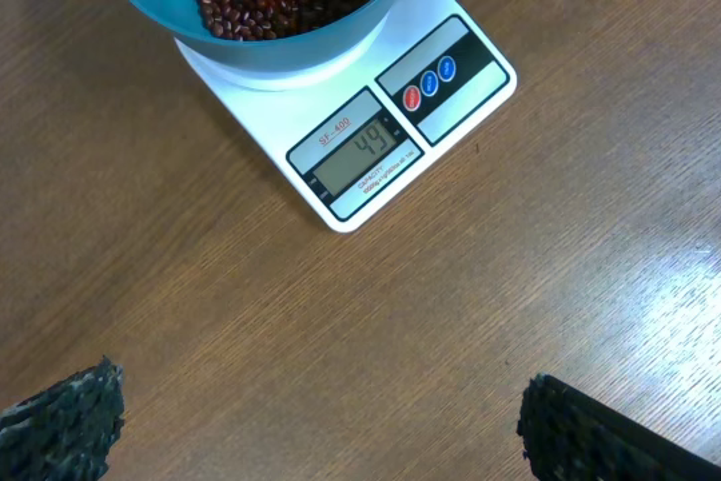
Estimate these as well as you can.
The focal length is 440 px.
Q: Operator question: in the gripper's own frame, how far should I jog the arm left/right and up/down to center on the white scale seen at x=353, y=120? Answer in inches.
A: The gripper should go 0.6 inches to the right and 0.8 inches up.
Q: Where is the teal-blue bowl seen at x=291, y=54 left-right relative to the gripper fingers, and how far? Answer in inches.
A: From here, 0.7 inches to the left.
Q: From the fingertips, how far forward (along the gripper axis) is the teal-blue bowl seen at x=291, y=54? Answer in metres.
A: About 0.156 metres.
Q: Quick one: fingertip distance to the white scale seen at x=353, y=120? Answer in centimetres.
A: About 20.4 centimetres.
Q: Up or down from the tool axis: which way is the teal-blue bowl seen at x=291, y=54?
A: It's up.
